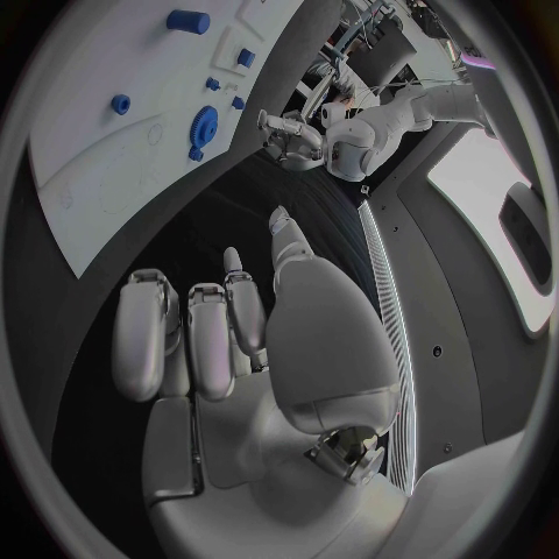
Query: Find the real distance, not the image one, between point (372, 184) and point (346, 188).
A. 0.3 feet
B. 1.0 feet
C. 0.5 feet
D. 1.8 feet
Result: D.
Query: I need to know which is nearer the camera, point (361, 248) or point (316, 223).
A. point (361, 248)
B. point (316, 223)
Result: B.
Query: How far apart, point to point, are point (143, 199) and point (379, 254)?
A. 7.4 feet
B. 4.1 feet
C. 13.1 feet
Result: A.
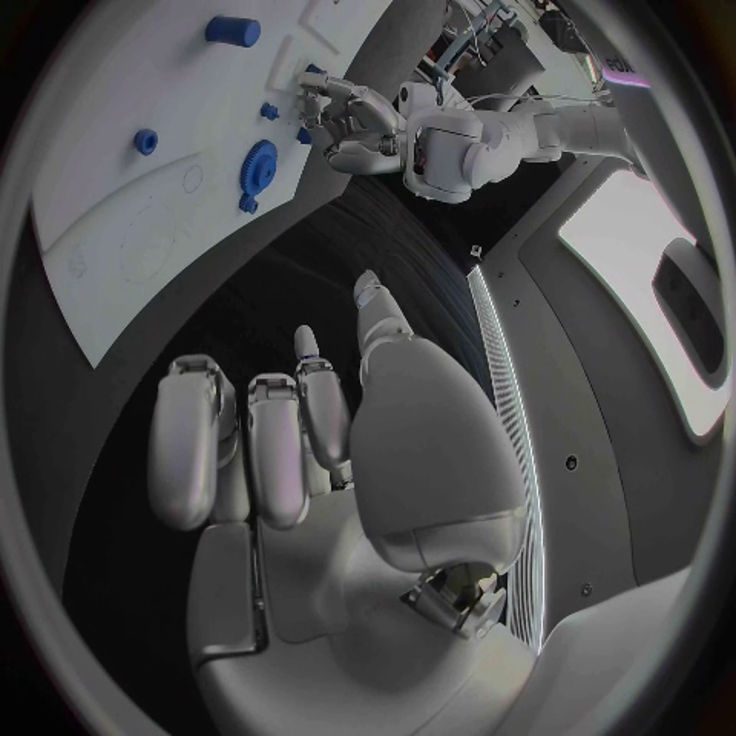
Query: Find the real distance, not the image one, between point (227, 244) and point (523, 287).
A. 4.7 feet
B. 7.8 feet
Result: B.
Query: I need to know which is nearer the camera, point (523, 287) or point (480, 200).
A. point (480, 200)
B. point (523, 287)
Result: B.
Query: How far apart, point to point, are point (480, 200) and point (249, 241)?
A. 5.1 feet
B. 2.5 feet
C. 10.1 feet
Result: C.
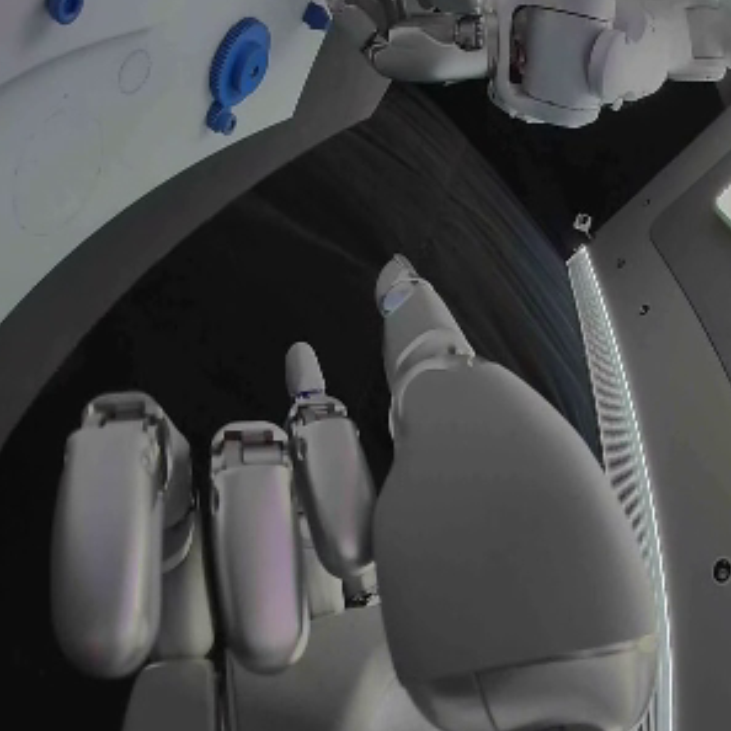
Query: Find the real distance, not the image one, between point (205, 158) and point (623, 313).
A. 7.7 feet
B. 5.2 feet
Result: A.
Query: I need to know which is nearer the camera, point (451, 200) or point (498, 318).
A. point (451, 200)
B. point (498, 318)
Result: B.
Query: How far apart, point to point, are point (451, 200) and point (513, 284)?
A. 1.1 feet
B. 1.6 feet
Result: B.
